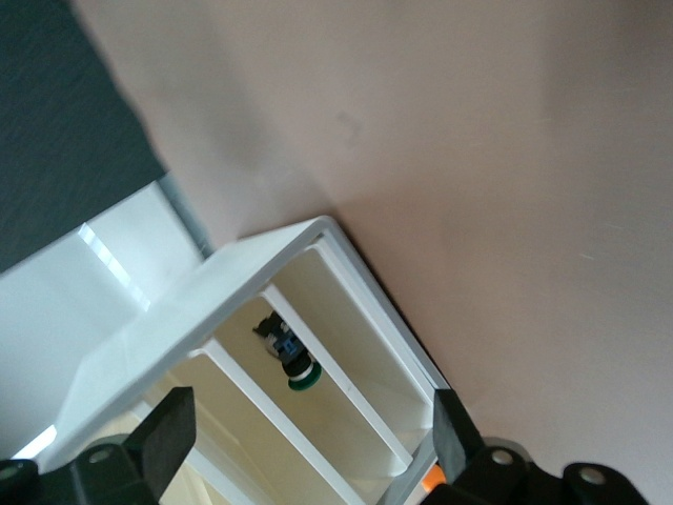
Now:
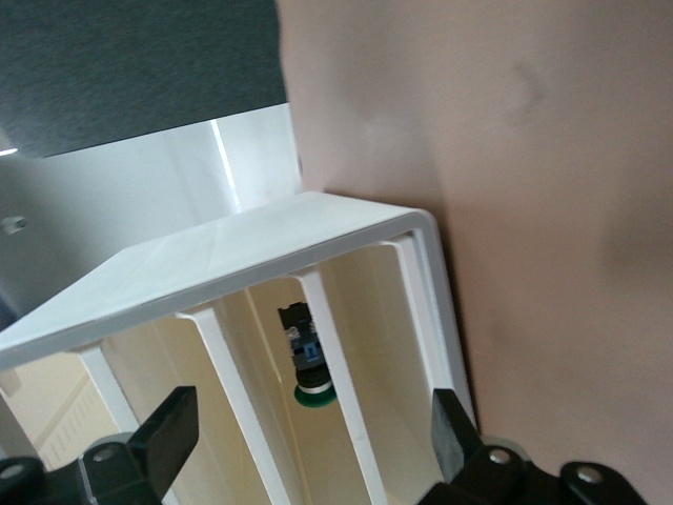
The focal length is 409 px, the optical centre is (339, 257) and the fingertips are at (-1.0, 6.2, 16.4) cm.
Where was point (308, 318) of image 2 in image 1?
[278, 322]
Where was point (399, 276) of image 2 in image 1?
[326, 267]
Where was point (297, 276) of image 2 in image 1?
[261, 292]
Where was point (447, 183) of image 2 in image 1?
[330, 193]
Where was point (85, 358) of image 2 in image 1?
[137, 411]
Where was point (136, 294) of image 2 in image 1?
[149, 354]
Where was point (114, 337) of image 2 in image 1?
[146, 393]
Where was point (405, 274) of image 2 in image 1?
[329, 263]
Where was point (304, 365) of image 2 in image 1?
[288, 359]
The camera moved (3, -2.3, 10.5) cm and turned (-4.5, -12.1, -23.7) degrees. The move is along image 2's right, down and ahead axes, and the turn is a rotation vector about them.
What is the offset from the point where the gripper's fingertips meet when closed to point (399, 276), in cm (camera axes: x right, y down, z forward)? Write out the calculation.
In image 1: (326, 267)
Lens distortion: small
With the camera's turn undone = (326, 267) rotated by (4.5, 12.1, 23.7) degrees = (414, 247)
Disparity in y = 247 − 276 = -29 px
Pixels from centre = 247 − 257 = -10 px
Depth = (focal length × move down − pixels from centre × move ahead) ÷ disparity = (409 × (-2.3) − (-10) × 10.5) ÷ (-29) = (-940.7 − (-105)) ÷ (-29) = -835.7 ÷ (-29) = 28.8 cm
Right of the camera = (x − centre x) × depth ÷ focal length = (399 − 339) × 28.8 ÷ 409 = 4.2 cm
Down from the camera = (y − centre y) × depth ÷ focal length = (276 − 257) × 28.8 ÷ 409 = 1.3 cm
From the fingertips = (right, down, depth) − fingertips = (4.2, 1.3, 28.8) − (-1.0, 6.2, 16.4) = (5.2, -4.9, 12.4) cm
If I closed now, would that point be between the fingertips? no
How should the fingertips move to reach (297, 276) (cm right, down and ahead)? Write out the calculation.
In image 1: (261, 292)
Lens distortion: small
With the camera's turn undone = (261, 292) rotated by (4.5, 12.1, 23.7) degrees = (345, 244)
Disparity in x = 345 − 297 = 48 px
Pixels from centre = 345 − 339 = 6 px
Depth = (focal length × move right − pixels from centre × move ahead) ÷ disparity = (409 × 3 − 6 × 10.5) ÷ 48 = (1227 − 63) ÷ 48 = 1164 ÷ 48 = 24.2 cm
Right of the camera = (x − centre x) × depth ÷ focal length = (297 − 339) × 24.2 ÷ 409 = -2.5 cm
Down from the camera = (y − centre y) × depth ÷ focal length = (276 − 257) × 24.2 ÷ 409 = 1.1 cm
From the fingertips = (right, down, depth) − fingertips = (-2.5, 1.1, 24.2) − (-1.0, 6.2, 16.4) = (-1.5, -5.1, 7.8) cm
If I closed now, would that point be between the fingertips? no
